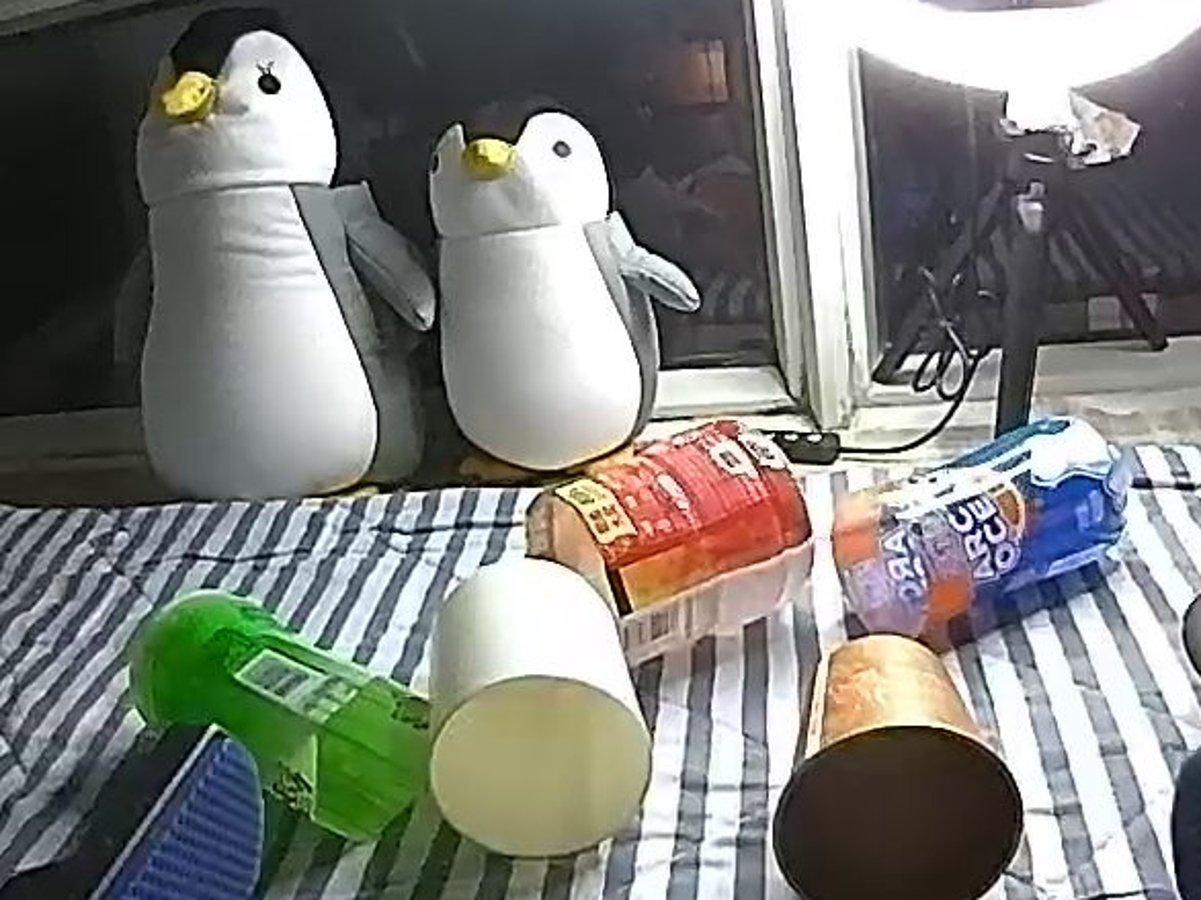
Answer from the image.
<question>Facing the camera, which way do I nudge the brown cup @ 904,808 so it gets nearer the white cup @ 540,732, my left or right?</question>
<answer>right</answer>
<question>After a 90-degree counterclockwise rotation of the image, is the green bottle @ 335,743 positioned below or above the brown cup @ 904,808?</question>
<answer>below</answer>
<question>Compared with panning left, does panning the camera right carry less or more chance of the green bottle @ 335,743 blocking the middle of the view?</question>
<answer>less</answer>
